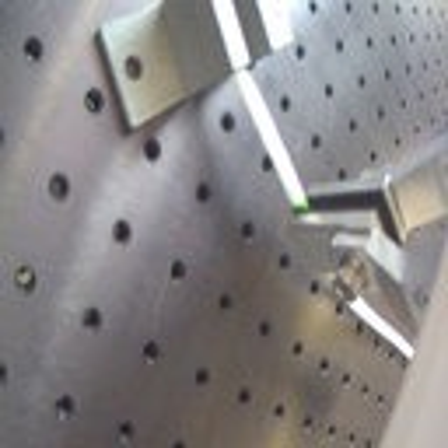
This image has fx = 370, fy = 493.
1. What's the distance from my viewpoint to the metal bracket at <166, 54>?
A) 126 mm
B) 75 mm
A)
